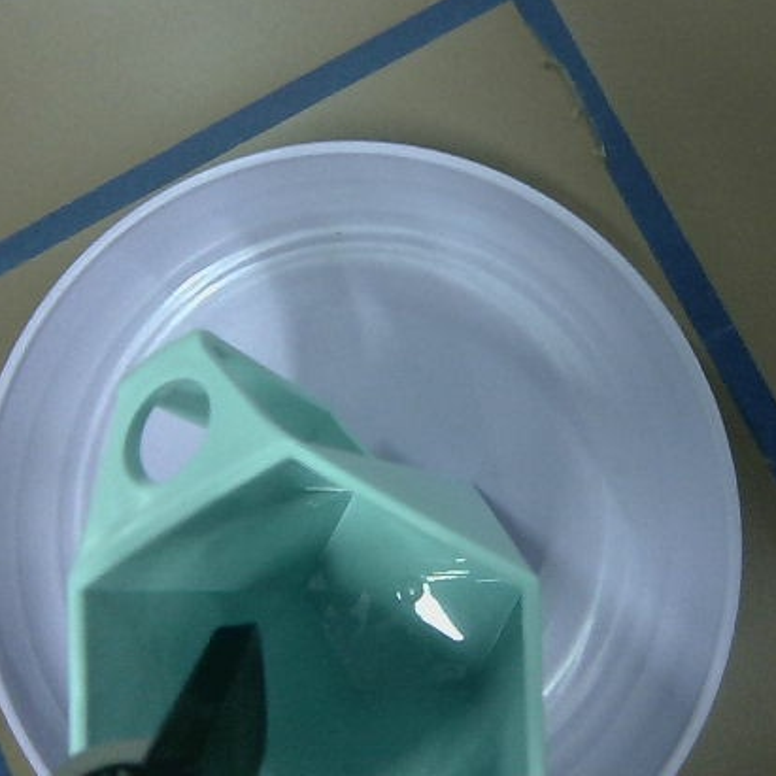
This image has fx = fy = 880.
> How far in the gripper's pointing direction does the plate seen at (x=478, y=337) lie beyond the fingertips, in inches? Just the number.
3.3
